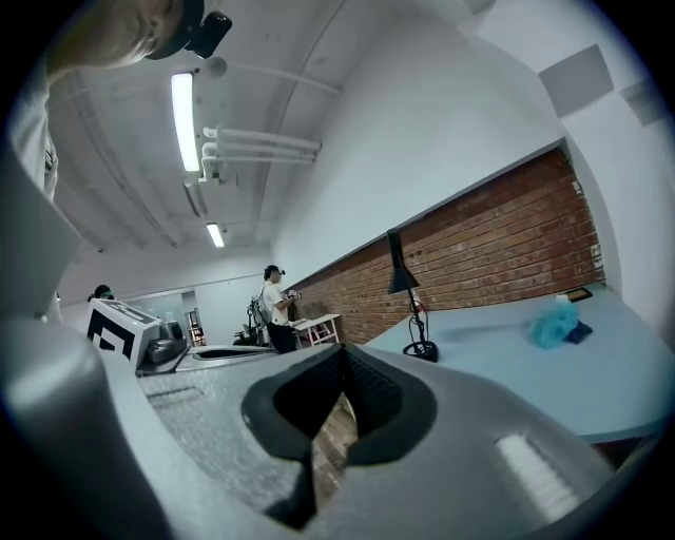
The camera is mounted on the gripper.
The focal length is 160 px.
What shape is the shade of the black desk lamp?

The lamp's shade is shaped like a cone.

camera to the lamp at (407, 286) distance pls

0.5m

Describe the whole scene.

A gripper with dark-lined jaws fills the foreground of a white-walled room with a strip of brick along one wall. On the right, a pale blue table holds a black desk lamp and a crumpled bright blue item. Farther back, a person in a light top and dark cap stands near a small table, under long ceiling lights.

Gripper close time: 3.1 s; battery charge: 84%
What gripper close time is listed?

The listed gripper close time is 3.1 s.

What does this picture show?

It shows a wide, fisheye view past a gripper's jaws into a room with a brick-panelled wall, a light blue table and people in the background.

